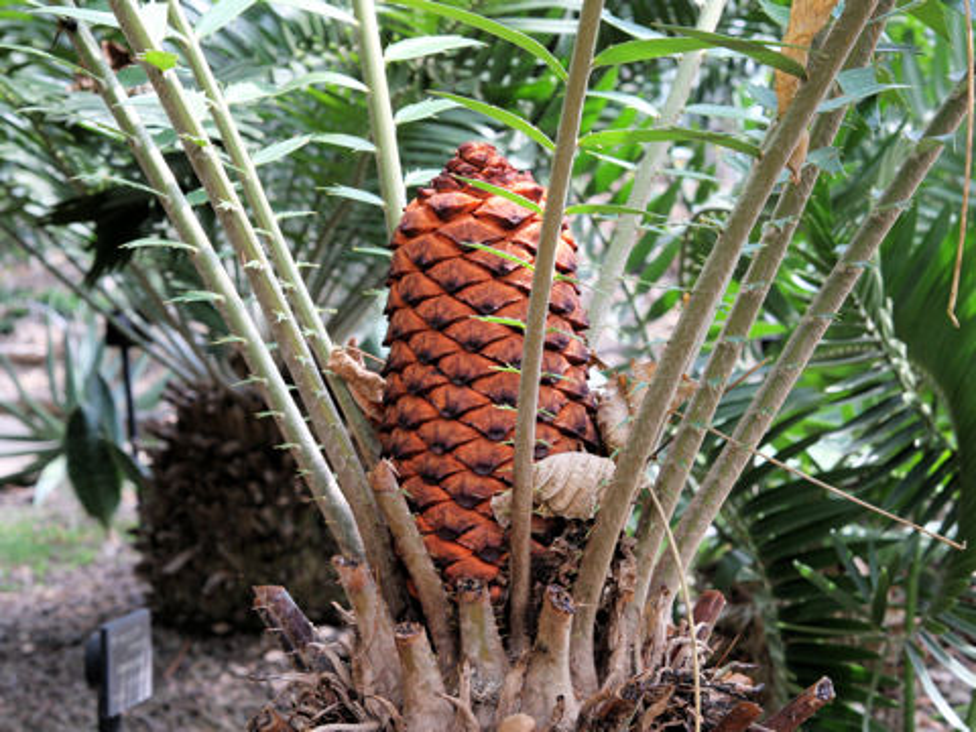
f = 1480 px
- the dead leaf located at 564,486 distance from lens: 120 cm
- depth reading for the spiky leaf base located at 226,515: 291 cm
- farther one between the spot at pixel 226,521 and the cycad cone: the spot at pixel 226,521
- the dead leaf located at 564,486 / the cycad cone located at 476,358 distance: 14 cm
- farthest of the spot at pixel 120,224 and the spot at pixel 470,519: the spot at pixel 120,224
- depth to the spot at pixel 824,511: 176 cm
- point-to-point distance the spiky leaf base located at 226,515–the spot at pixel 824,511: 147 cm
